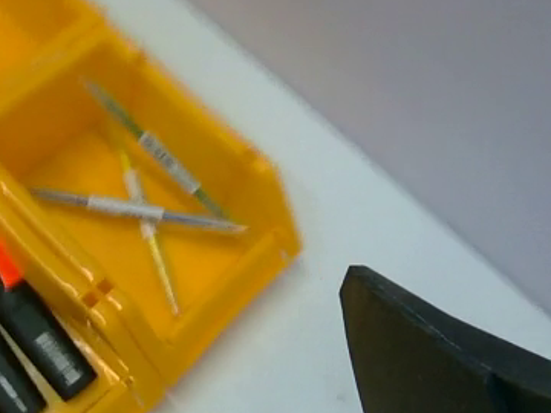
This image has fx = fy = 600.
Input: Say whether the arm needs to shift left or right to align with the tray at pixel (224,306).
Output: Right
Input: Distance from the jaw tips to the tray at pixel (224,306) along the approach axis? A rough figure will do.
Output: 9 centimeters
